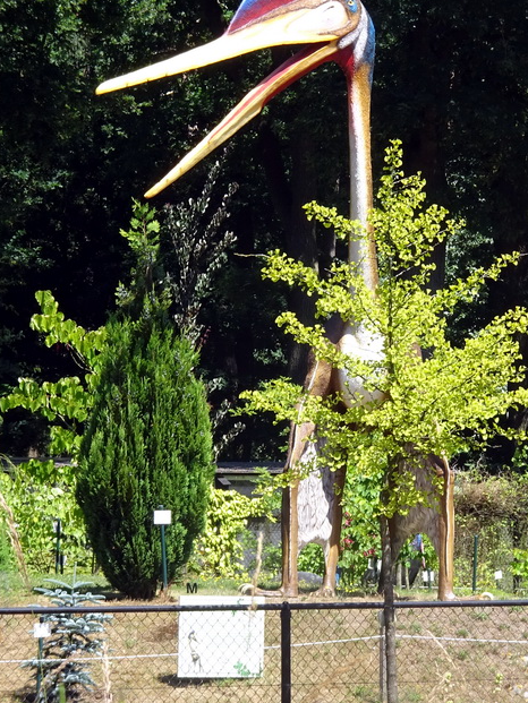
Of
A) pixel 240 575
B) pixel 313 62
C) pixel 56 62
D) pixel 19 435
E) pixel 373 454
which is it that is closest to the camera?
pixel 373 454

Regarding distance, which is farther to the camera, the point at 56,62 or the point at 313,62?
the point at 56,62

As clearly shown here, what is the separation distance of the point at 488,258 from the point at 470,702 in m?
38.5

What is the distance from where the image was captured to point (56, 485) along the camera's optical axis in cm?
3312

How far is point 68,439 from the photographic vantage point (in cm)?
3066

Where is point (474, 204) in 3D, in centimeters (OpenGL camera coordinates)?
(376, 264, -4811)

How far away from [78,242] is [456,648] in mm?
40813

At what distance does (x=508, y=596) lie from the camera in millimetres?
31031

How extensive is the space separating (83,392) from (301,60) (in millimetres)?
7205

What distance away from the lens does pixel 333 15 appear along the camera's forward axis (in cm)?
2533

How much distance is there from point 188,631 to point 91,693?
991 millimetres

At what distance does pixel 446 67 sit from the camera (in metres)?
42.8

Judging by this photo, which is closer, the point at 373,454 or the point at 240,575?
the point at 373,454

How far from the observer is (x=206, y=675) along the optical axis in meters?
19.3

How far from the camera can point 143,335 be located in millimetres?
26925

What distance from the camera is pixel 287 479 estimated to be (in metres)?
17.8

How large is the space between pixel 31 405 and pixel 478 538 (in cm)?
1028

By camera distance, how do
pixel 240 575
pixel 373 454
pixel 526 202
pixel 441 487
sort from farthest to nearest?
pixel 526 202 → pixel 240 575 → pixel 441 487 → pixel 373 454

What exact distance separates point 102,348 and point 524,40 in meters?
15.9

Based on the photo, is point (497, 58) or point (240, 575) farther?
point (497, 58)

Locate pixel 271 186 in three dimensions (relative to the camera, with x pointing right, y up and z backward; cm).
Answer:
(14, 308, -5003)

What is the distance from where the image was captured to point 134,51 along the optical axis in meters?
45.9

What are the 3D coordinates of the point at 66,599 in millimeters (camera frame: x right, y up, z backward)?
(-1458, -1830, -19903)
